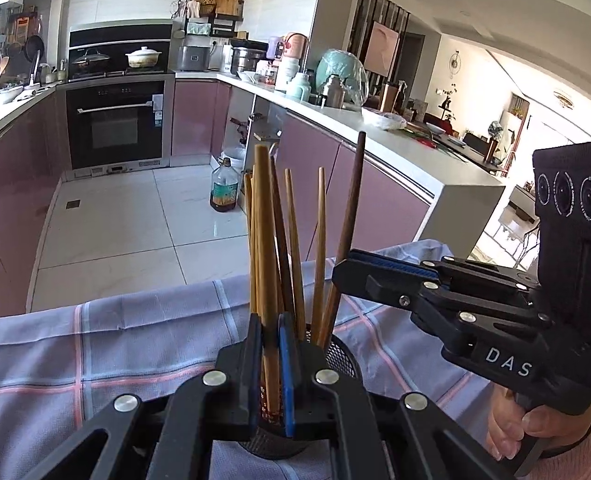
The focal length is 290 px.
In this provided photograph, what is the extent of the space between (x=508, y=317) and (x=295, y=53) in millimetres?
1754

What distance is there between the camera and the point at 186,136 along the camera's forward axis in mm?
2074

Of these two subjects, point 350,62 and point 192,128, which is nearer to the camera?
point 350,62

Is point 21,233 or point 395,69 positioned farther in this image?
point 395,69

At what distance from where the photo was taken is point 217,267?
1.394 metres

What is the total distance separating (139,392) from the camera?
20.9 cm

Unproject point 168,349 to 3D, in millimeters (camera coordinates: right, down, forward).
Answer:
(-127, 111, 256)

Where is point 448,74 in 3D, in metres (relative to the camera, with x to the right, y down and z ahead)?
(2.513, -2.648, 3.586)

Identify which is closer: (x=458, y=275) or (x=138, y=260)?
(x=458, y=275)

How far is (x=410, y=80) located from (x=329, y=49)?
286.0cm

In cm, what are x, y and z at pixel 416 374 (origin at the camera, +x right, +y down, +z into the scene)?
(15.0, 16.0, 29.8)

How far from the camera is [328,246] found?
1.120 meters

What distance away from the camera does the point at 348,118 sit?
3.499ft

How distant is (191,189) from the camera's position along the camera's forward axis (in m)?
1.941

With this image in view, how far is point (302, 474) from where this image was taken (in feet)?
0.614

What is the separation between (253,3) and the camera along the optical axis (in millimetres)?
1845

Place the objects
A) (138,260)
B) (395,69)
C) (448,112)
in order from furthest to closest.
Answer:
(448,112), (395,69), (138,260)

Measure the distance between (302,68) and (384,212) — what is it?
1.179 m

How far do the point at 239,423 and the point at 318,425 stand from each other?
0.85 inches

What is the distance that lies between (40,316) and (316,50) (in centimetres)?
181.5

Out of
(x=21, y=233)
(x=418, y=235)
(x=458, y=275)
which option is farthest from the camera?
(x=21, y=233)

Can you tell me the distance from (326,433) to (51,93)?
2225 millimetres

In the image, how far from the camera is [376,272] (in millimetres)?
139
